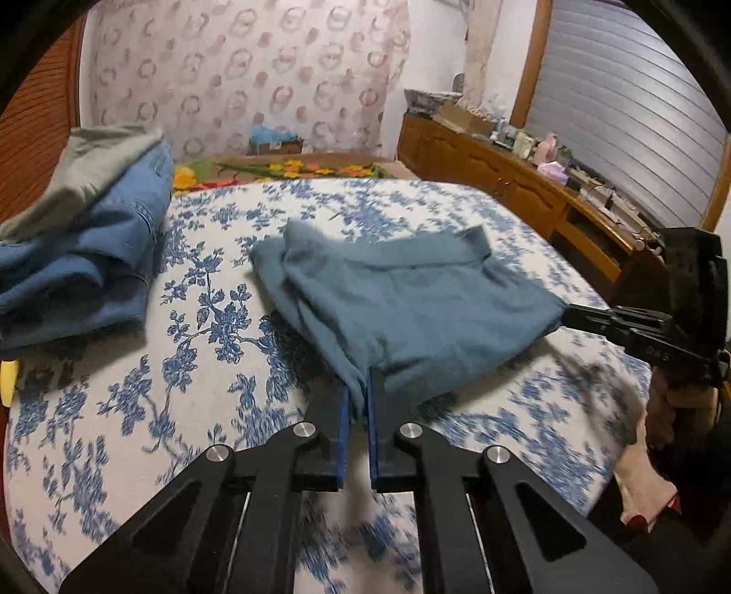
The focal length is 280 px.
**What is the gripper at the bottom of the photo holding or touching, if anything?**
It is gripping a piece of blue-grey fabric between its jaws.

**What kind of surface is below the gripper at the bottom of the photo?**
A white cloth with a blue floral pattern

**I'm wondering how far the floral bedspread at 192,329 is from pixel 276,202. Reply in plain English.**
The direct distance between pixel 276,202 and the floral bedspread at 192,329 works out to 0.196 m.

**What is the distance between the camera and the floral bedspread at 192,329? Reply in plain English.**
From the viewpoint of this photo, the floral bedspread at 192,329 is 0.169 m away.

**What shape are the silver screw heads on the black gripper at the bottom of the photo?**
The screw heads are round.

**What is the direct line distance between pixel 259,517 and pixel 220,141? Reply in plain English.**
The Euclidean distance from pixel 259,517 to pixel 220,141 measures 2.076 m.

